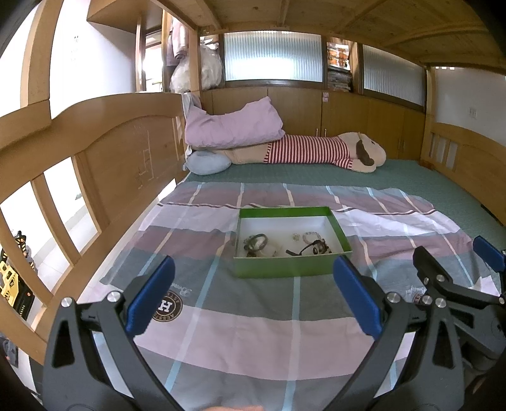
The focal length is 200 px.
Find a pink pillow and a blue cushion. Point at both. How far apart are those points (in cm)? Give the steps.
Pink pillow: pixel (234, 126), depth ≈ 98.1 cm
Blue cushion: pixel (207, 162), depth ≈ 98.2 cm
Difference in the image plane ≈ 23.8 cm
Depth difference = 98.2 − 98.1 = 0.1 cm
Total distance = √(difference in the image plane² + depth difference²) = √(23.8² + 0.1²) = 23.8 cm
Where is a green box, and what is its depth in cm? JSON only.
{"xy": [293, 269], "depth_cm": 41.7}
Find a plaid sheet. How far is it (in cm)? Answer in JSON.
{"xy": [247, 319], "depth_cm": 33.8}
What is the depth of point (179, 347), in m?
0.27
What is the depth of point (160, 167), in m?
0.78
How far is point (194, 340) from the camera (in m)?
0.29
